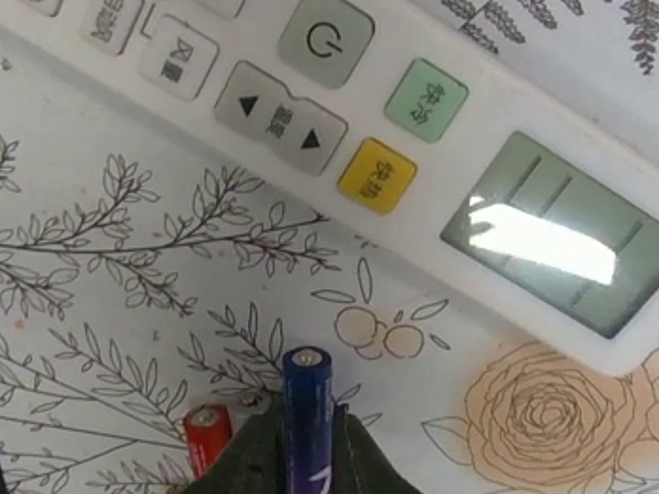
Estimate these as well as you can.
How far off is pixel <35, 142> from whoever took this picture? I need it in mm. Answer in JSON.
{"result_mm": 144}
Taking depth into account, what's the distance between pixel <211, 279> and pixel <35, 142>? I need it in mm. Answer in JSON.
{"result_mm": 43}
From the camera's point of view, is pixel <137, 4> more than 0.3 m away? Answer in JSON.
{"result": false}
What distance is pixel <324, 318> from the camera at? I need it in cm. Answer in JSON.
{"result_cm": 15.5}
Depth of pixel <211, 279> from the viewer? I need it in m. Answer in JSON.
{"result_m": 0.152}
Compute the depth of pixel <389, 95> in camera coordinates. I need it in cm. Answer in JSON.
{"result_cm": 11.9}
